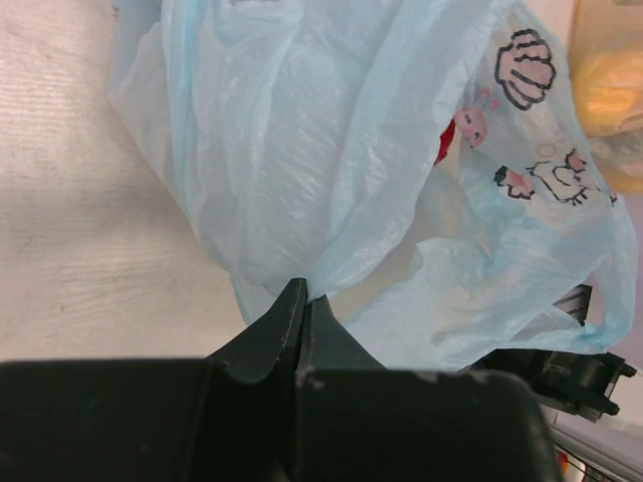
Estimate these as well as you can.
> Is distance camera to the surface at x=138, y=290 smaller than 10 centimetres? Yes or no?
no
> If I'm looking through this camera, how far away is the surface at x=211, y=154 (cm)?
18.1 centimetres
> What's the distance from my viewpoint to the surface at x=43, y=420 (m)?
0.030 metres
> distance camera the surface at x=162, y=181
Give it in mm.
251 millimetres
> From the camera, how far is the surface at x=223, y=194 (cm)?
17.8 centimetres
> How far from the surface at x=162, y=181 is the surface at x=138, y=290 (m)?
0.073 metres
